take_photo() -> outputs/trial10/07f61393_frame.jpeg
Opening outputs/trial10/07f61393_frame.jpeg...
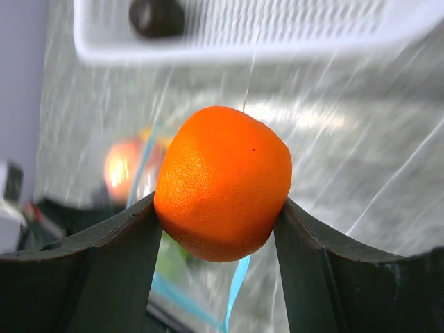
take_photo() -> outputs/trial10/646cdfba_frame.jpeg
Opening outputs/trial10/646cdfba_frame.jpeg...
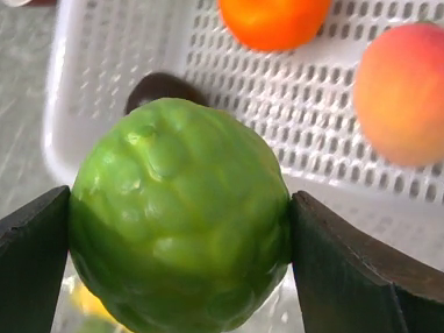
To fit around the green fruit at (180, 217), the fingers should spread 67 mm.
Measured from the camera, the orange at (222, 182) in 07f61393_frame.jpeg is 112 mm away.
